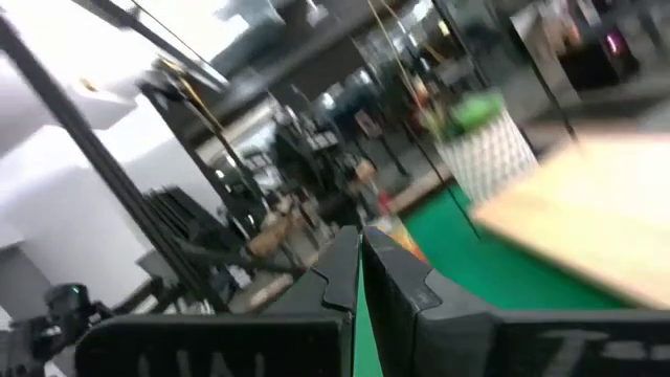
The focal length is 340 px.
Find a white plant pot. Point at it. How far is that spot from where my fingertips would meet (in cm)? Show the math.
Where the fingertips would meet: pixel (366, 247), depth ≈ 10.9 cm
White plant pot: pixel (489, 157), depth ≈ 53.9 cm
Forward = object depth - fingertip depth = 53.9 - 10.9 = 43.0 cm
Right of the fingertips ≈ 23.5 cm
Down from the fingertips ≈ -6.8 cm
Distance = √(forward² + right² + down²) = √(43.0² + 23.5² + (-6.8)²) = 49.5 cm
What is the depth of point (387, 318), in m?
0.078
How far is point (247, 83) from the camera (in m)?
4.017
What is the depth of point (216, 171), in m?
3.678
